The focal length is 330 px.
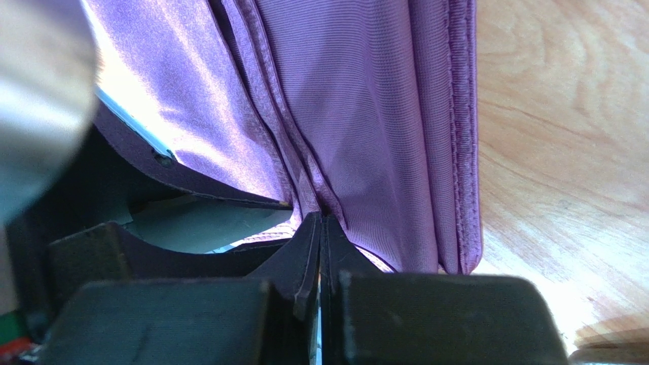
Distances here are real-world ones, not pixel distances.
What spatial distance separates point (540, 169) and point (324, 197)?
0.260 ft

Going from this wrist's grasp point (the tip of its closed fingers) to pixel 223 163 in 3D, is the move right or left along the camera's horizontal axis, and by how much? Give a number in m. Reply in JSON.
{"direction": "left", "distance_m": 0.050}

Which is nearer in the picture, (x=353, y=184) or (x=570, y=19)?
(x=570, y=19)

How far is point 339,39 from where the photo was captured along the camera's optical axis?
0.311 feet

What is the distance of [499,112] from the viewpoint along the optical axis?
3.26 inches

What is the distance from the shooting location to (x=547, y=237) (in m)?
0.095

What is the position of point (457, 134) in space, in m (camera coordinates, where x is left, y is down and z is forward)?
(-0.038, -0.013, 0.091)

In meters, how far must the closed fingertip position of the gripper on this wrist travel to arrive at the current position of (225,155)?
0.058

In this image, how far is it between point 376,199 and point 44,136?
0.321ft

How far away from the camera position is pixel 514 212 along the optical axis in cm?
9.7

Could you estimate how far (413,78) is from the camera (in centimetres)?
8.7

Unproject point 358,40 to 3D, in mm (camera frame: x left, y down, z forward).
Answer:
(-10, -39, 90)

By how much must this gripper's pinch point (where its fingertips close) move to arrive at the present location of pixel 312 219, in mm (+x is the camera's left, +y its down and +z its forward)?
(3, -2, -16)

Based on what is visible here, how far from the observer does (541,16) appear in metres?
0.067

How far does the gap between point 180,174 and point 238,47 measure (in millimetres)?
50

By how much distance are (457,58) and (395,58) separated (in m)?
0.015

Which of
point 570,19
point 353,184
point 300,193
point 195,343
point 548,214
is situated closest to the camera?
point 195,343

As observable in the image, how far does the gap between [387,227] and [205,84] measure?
98mm

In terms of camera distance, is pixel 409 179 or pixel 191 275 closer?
pixel 191 275

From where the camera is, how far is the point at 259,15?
0.108m

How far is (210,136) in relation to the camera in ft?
0.531

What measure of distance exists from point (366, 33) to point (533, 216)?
0.231 ft

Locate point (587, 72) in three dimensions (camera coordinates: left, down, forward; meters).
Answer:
(-0.056, -0.023, 0.067)

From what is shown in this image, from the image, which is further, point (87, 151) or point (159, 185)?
point (159, 185)

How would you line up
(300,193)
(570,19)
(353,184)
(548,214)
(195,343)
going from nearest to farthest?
1. (195,343)
2. (570,19)
3. (548,214)
4. (353,184)
5. (300,193)

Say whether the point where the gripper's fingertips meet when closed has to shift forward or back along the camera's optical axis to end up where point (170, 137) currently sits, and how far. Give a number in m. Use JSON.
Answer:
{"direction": "forward", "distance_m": 0.033}

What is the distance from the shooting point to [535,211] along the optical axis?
93 mm
